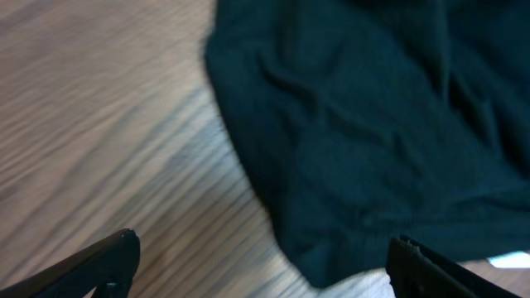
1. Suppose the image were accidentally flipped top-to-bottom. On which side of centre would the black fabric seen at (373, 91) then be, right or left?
Right
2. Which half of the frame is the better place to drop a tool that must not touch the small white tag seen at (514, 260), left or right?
Left
